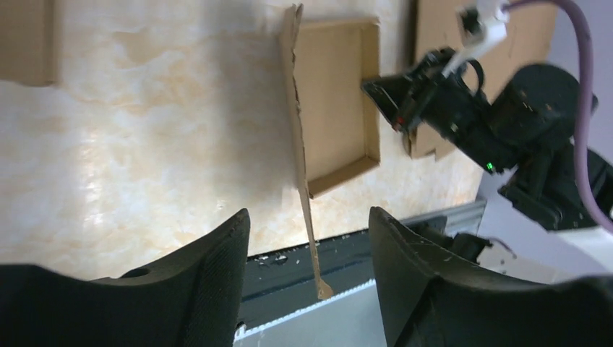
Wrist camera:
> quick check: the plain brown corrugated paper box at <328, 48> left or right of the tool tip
Right.
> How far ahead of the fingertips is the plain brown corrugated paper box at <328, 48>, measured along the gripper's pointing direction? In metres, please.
0.29 metres.
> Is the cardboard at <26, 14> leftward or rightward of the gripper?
Left.
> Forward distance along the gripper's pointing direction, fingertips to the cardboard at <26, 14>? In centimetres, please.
14 centimetres.
